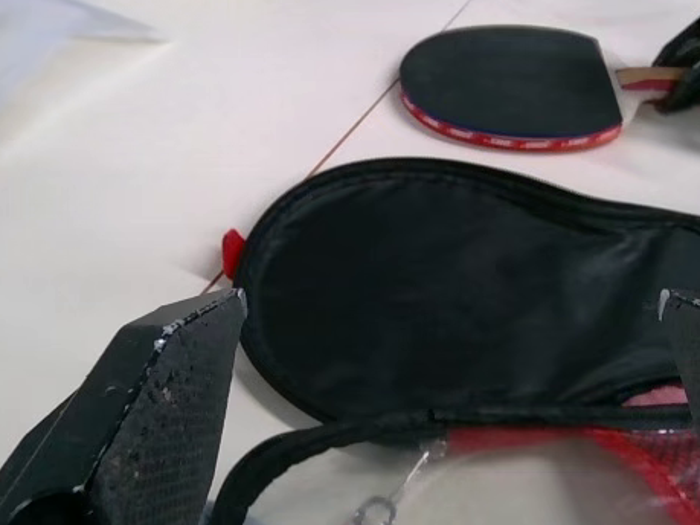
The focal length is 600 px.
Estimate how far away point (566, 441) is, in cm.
23.8
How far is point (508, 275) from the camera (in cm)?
29.0
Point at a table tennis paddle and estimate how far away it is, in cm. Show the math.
Pixel: (514, 87)
Opposite edges: (401, 88), (670, 88)
Size in pixels = 670 - 401 = 269 px
Actual size: about 18.2 cm
Distance from the camera = focal length * actual size / size in pixels = 600 * 18.2 / 269 = 40.6 cm
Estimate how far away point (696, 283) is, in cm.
28.9
